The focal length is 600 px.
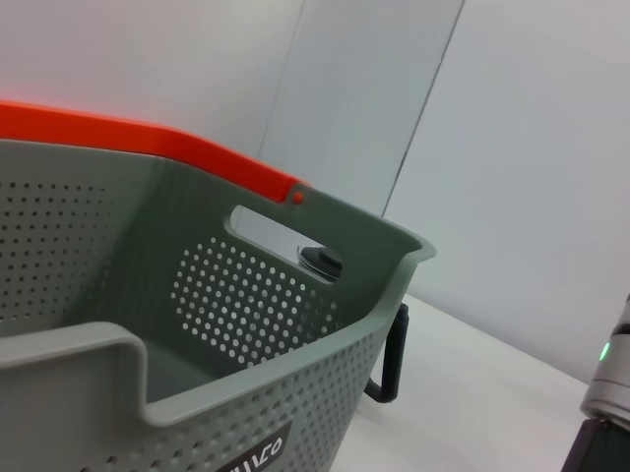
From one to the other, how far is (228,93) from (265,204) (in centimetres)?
13.2

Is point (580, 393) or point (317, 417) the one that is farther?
point (580, 393)

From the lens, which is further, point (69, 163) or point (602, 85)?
point (602, 85)

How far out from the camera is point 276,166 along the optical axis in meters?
0.654

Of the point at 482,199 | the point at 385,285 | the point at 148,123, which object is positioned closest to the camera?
the point at 385,285

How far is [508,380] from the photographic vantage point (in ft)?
2.457

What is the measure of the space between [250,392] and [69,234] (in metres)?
0.271

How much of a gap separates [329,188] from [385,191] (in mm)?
187

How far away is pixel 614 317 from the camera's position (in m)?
0.831

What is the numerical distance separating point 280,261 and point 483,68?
0.562 metres

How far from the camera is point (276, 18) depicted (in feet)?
1.829

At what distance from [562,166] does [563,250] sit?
0.118m

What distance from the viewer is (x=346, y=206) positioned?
43.7 cm

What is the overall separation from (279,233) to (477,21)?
45.1cm

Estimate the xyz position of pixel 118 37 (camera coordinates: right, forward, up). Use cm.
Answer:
(-13.4, 42.8, 14.3)

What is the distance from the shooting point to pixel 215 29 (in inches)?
19.73

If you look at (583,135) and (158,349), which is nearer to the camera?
(158,349)

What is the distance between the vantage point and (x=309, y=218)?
1.497 ft

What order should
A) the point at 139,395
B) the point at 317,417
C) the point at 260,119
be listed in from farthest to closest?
the point at 260,119
the point at 317,417
the point at 139,395

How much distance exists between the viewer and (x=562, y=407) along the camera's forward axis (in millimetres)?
723

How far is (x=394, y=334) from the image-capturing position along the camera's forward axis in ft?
1.735

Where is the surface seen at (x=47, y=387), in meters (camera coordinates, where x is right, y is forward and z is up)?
(-0.065, 0.150, -0.037)

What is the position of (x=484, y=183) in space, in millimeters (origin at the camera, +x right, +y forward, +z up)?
(262, 896, 83)
